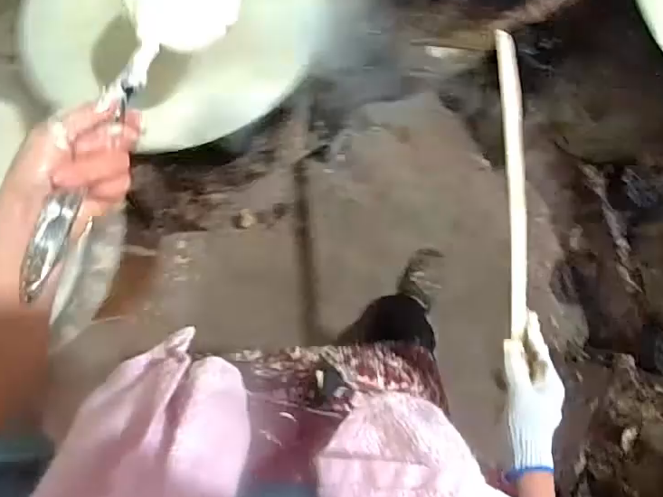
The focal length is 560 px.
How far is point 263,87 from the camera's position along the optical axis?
1.993 ft

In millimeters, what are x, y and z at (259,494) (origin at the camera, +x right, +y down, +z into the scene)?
(-34, 120, 253)

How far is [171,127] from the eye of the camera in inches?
23.37

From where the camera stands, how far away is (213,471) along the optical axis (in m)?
0.23

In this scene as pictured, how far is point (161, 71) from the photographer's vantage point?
0.58 meters

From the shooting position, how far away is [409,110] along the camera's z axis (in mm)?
1388

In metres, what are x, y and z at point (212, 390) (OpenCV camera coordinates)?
(-0.060, 0.072, 0.272)

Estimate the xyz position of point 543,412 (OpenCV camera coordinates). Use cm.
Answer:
(22.3, 16.8, 53.2)

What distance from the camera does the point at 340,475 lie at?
0.25 meters

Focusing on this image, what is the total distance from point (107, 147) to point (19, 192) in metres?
0.06

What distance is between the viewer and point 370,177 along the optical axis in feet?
4.59

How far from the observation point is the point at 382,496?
0.23 m

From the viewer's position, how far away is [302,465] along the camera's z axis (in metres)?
0.28
